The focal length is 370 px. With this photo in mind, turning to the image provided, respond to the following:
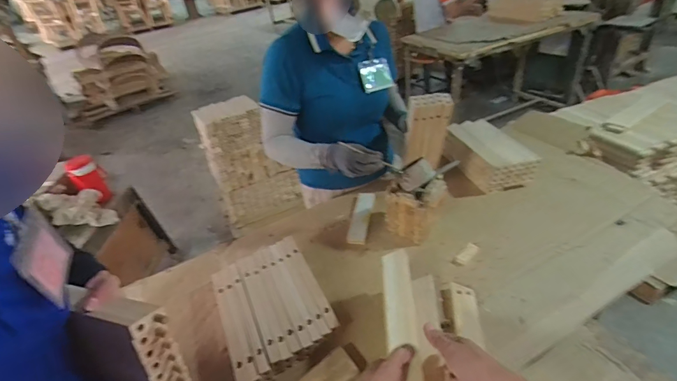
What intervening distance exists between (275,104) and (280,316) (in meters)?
0.516

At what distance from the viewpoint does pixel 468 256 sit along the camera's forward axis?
84.0 cm

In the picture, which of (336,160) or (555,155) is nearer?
(336,160)

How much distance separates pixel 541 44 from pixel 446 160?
1.794 metres

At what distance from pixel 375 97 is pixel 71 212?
4.191 ft

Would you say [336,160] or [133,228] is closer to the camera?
[336,160]

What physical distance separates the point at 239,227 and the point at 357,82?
52.00 inches

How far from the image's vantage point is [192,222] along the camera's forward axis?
7.297ft

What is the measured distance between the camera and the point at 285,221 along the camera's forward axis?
100.9 centimetres

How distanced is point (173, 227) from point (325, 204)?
1.489m

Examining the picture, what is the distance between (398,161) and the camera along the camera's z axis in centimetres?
122.3

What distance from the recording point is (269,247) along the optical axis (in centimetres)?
90.1

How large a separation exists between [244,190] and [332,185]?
3.251 feet

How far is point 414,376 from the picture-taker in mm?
544

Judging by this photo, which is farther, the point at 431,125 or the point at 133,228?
the point at 133,228

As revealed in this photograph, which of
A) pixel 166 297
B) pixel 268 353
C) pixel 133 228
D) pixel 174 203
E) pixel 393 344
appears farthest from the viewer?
pixel 174 203

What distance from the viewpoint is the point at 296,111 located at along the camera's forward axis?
37.65 inches

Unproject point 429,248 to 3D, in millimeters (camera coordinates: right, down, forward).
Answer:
(218, 138, 891)

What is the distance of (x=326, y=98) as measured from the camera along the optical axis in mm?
966

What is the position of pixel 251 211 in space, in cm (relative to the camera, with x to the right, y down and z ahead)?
(-48.7, 12.0, 208.8)

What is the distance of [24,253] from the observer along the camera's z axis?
1.257ft

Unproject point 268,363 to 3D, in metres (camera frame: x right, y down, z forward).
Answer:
(-0.124, 0.305, 0.657)

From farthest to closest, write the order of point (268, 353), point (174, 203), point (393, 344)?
point (174, 203) → point (268, 353) → point (393, 344)
